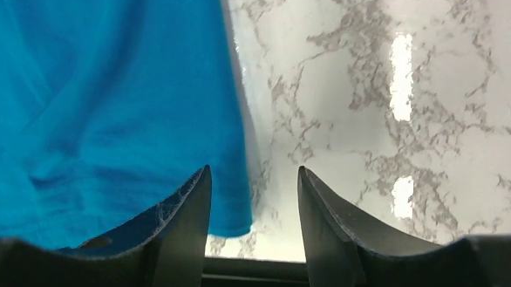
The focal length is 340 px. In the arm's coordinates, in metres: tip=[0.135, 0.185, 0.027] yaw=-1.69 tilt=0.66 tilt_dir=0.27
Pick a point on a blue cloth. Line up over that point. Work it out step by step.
Blue cloth: at (109, 100)
Where the gripper would land: (265, 161)
Offset right in the picture: about -0.082 m
Offset up in the picture: about 0.027 m
Picture right, in the arm's axes = (cos(yaw), sin(yaw)) = (cos(-1.69), sin(-1.69)) = (-0.119, -0.993)
Picture up, in the arm's axes = (-sin(yaw), cos(yaw)) = (0.993, -0.119)
Move = offset right * picture right + offset up * picture up = -0.082 * (-0.119, -0.993) + 0.027 * (0.993, -0.119) = (0.037, 0.078) m
New position = tip + move = (0.135, 0.185) + (0.037, 0.078) = (0.172, 0.263) m
Distance to move = sqrt(0.037^2 + 0.078^2) = 0.086 m
Lined up already (within 0.02 m)? 0.086 >= 0.02, so no
